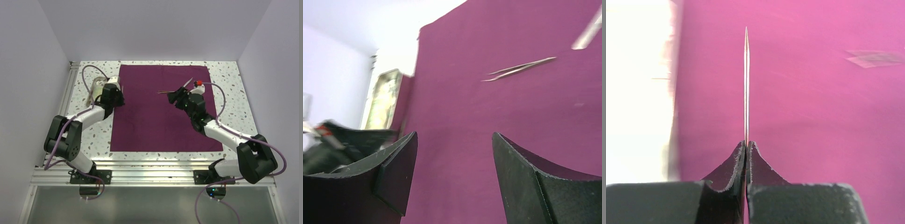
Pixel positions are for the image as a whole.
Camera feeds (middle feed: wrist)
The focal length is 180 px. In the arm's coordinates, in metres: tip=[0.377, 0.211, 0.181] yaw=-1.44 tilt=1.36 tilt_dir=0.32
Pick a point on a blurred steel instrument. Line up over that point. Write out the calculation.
Blurred steel instrument: pixel (587, 35)
Where the gripper would land: (530, 161)
Error right in the image ≈ 0.111 m
Error up in the image ≈ 0.158 m
Image right, in the arm's axes = (cos(yaw), sin(yaw)) = (cos(-1.44), sin(-1.44)) = (0.130, -0.991)
Image up, in the arm's axes = (-sin(yaw), cos(yaw)) = (0.991, 0.130)
Move = error right × image right + error up × image up = 0.111 × (0.130, -0.991) + 0.158 × (0.991, 0.130) = (0.171, -0.089) m
Goal = tip + move = (0.377, 0.211) + (0.171, -0.089) = (0.548, 0.122) m
Distance to move = √(0.171² + (-0.089)²) = 0.193 m
Already lined up (within 0.02 m)? 0.193 ≥ 0.02, so no
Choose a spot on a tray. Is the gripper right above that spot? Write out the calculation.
Tray: pixel (385, 98)
Where the gripper would land: (530, 161)
Error right in the image ≈ -0.365 m
Error up in the image ≈ 0.211 m
Image right, in the arm's axes = (cos(yaw), sin(yaw)) = (cos(-1.44), sin(-1.44)) = (0.130, -0.991)
Image up, in the arm's axes = (-sin(yaw), cos(yaw)) = (0.991, 0.130)
Move = error right × image right + error up × image up = -0.365 × (0.130, -0.991) + 0.211 × (0.991, 0.130) = (0.162, 0.389) m
Goal = tip + move = (0.377, 0.211) + (0.162, 0.389) = (0.539, 0.600) m
Distance to move = √(0.162² + 0.389²) = 0.421 m
Lined up (within 0.02 m)? 0.421 ≥ 0.02, so no
